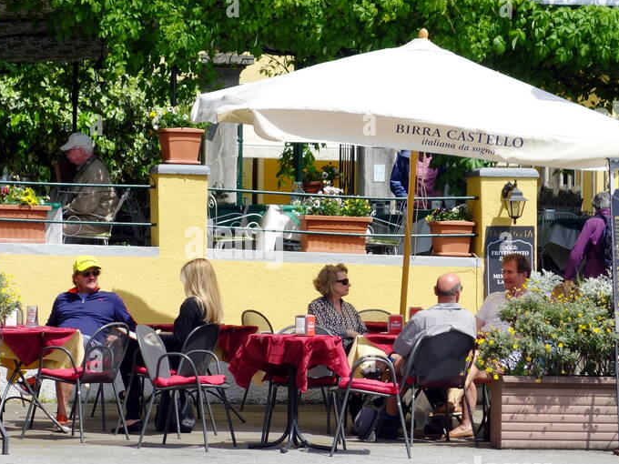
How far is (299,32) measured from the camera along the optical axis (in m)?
15.9

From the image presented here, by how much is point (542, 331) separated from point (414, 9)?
601 centimetres

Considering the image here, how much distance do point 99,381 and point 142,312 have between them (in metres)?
2.94

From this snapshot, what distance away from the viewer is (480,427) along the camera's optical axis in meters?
11.2

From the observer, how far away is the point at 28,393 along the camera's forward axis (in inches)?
508

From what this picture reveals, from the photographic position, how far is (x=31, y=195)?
13896mm

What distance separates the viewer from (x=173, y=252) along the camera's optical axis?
13.9 m

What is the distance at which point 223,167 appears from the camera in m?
20.7

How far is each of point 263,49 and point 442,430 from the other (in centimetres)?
601

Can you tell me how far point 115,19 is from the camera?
1548cm

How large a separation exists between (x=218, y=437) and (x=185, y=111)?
5137mm

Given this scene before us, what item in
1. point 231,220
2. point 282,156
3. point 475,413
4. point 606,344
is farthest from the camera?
point 282,156

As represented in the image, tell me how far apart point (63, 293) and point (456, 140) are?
11.1 feet

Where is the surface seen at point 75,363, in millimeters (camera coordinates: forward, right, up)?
(11035, -1707, -958)

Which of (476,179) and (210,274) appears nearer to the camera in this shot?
(210,274)

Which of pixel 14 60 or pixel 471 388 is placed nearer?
pixel 471 388

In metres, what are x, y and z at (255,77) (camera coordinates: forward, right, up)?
(23.37, -0.83, 2.35)

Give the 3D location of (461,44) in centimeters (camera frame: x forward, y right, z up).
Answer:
(1609, 158, 196)

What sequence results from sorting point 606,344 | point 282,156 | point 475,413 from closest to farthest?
point 606,344 < point 475,413 < point 282,156

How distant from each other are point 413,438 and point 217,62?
915 cm

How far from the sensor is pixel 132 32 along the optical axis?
50.8 ft

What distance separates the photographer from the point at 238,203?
661 inches

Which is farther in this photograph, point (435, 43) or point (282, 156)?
point (282, 156)
